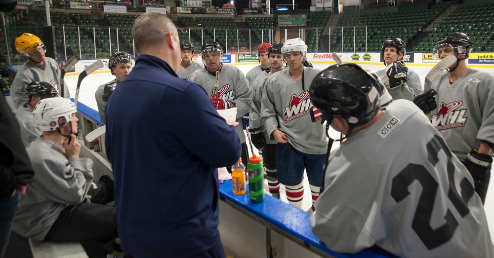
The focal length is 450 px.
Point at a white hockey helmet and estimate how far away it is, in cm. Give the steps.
Position in the image: (53, 113)
Endpoints: (34, 120), (74, 104)
Apparent size = sqrt((74 - 34)^2 + (120 - 104)^2) = 43 px
Physical size: about 25.4 cm
Distance = focal length * physical size / apparent size = 450 * 25.4 / 43 = 265.8 cm
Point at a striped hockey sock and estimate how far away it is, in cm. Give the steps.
Position in the image: (272, 182)
Endpoints: (269, 169), (277, 198)
Apparent size = sqrt((277 - 269)^2 + (198 - 169)^2) = 30 px
Physical size: about 26.1 cm
Distance = focal length * physical size / apparent size = 450 * 26.1 / 30 = 391.5 cm
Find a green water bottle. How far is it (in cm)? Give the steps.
Position in the image: (256, 179)
Endpoints: (254, 154), (257, 202)
Apparent size = sqrt((257 - 254)^2 + (202 - 154)^2) = 48 px
Physical size: about 24.5 cm
Distance = focal length * physical size / apparent size = 450 * 24.5 / 48 = 229.7 cm
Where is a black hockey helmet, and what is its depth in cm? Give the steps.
Position in the image: (346, 93)
Endpoints: (310, 84), (379, 102)
Apparent size = sqrt((379 - 310)^2 + (102 - 84)^2) = 71 px
Physical size: about 27.3 cm
Distance = focal length * physical size / apparent size = 450 * 27.3 / 71 = 173.0 cm
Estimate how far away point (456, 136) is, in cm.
297.3
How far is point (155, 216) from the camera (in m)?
1.833
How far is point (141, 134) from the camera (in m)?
1.781
